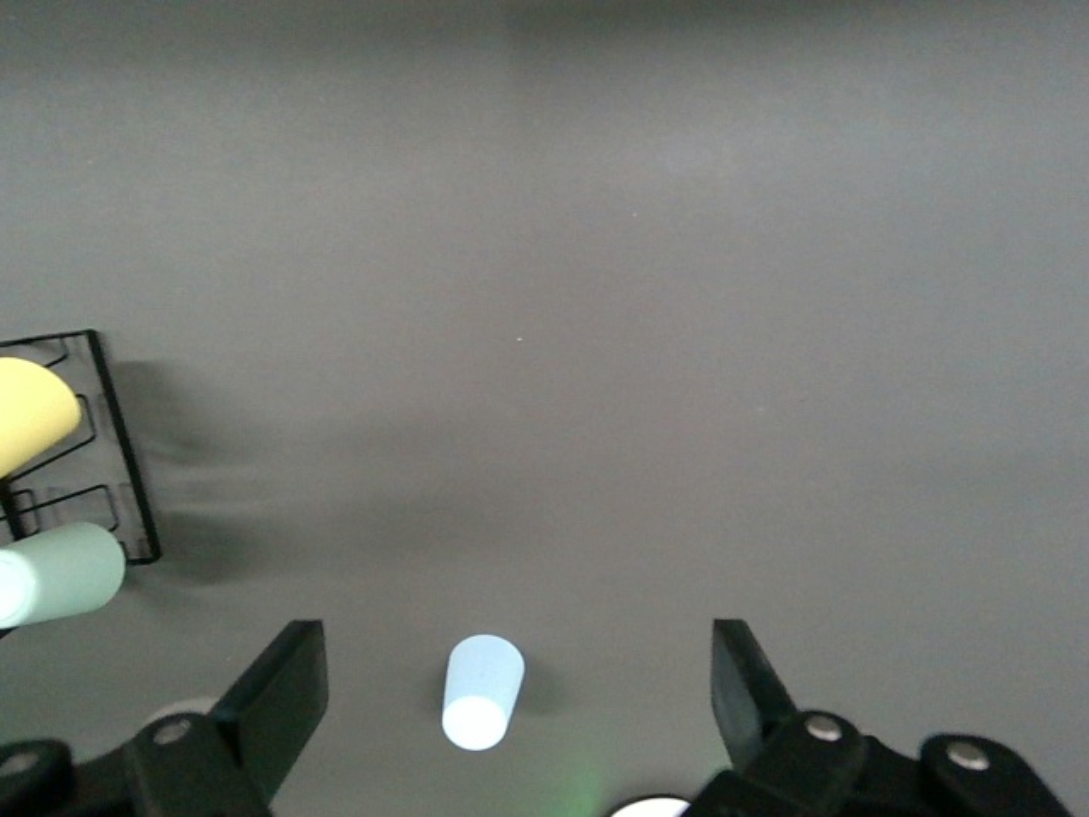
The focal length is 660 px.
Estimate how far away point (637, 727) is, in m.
0.681
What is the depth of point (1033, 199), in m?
0.534
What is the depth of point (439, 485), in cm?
61.4
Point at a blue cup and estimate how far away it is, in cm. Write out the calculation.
Position in the image: (484, 690)
Endpoints: (469, 749), (492, 636)
Size in pixels = sqrt((492 - 469)^2 + (749 - 636)^2) = 115 px
True size: about 10.6 cm
Depth = focal length * true size / size in pixels = 660 * 10.6 / 115 = 60.8 cm
